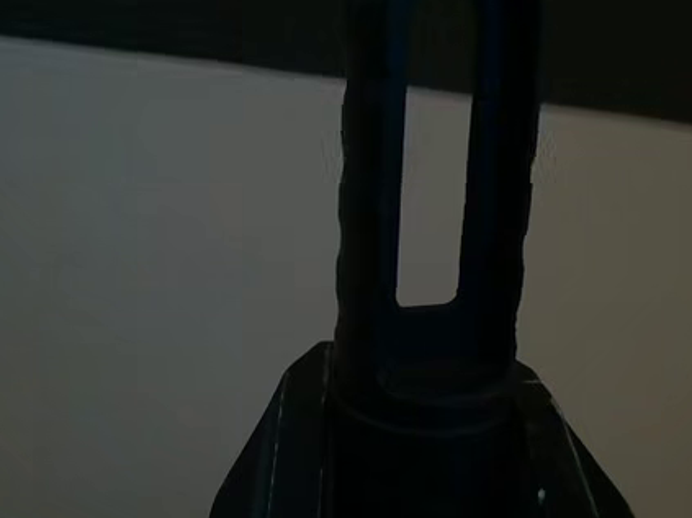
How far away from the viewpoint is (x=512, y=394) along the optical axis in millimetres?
79

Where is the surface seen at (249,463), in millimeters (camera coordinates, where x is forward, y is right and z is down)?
(73, -11, 23)

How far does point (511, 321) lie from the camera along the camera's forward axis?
8.1cm

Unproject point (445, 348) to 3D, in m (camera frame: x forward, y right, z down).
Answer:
(0.079, 0.012, 0.011)

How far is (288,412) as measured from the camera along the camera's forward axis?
0.078 m

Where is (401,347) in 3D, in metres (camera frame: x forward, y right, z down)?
(0.077, 0.006, 0.010)

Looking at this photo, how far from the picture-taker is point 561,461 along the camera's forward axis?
0.249ft

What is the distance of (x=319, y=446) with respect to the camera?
0.243 ft

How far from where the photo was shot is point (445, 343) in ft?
0.260

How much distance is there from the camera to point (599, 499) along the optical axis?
0.071 m

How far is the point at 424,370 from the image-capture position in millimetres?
77

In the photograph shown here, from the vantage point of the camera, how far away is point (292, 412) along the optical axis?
78mm
